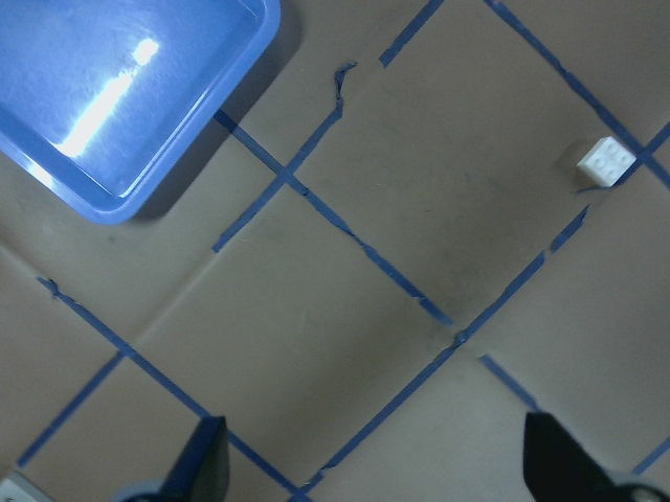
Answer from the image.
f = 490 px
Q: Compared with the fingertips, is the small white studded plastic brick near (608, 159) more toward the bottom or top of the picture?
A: Top
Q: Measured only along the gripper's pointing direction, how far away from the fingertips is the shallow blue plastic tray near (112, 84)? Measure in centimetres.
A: 31.1 cm
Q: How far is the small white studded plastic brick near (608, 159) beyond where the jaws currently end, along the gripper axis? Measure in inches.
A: 11.2 in
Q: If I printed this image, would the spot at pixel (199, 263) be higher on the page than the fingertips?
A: Yes
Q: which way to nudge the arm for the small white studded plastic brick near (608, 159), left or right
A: Right
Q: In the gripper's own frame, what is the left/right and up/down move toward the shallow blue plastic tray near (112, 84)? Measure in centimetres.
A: 22.1 cm left, 17.9 cm up
